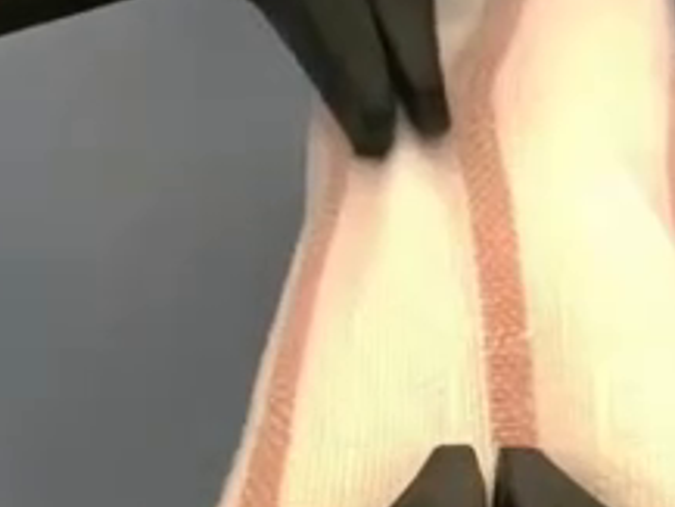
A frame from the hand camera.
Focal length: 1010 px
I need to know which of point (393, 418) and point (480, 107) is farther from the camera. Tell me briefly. Point (480, 107) lies farther out.
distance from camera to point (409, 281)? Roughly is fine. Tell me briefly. About 5 in.
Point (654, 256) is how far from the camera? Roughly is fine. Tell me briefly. Close to 5 in.
